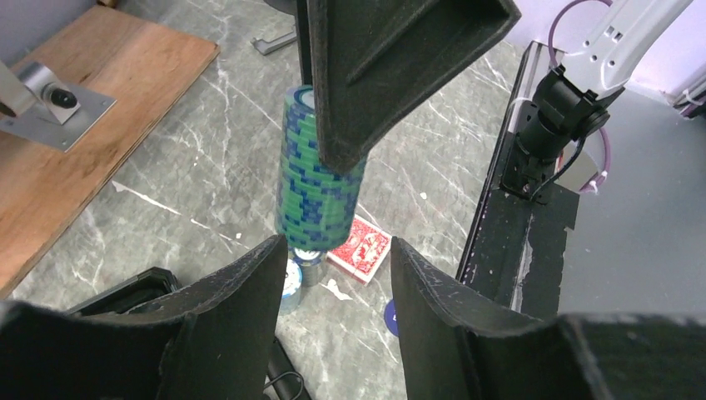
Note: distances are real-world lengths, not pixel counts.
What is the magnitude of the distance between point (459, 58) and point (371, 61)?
2.8 centimetres

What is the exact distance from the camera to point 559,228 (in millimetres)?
484

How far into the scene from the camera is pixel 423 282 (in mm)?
93

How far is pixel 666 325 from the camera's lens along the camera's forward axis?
3.3cm

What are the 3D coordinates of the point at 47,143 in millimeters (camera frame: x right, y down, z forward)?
(-376, -72, 439)

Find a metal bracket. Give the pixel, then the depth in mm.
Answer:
(54, 104), 429 mm

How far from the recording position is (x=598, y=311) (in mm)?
430

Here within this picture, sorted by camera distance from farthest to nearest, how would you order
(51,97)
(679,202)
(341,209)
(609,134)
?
(609,134) > (679,202) > (51,97) > (341,209)

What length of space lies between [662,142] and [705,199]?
0.11 m

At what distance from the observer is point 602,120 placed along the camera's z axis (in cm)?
42.9

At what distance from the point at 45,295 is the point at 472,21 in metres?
0.46

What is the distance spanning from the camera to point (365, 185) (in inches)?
19.13

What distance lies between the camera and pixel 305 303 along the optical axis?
0.40m

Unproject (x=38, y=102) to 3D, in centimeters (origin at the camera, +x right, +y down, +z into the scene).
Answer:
(-37.4, -11.8, 42.3)

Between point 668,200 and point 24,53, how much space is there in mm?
987

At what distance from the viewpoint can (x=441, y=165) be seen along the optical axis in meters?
0.52

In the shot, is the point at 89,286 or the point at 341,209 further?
the point at 89,286

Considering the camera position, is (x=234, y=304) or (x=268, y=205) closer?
(x=234, y=304)
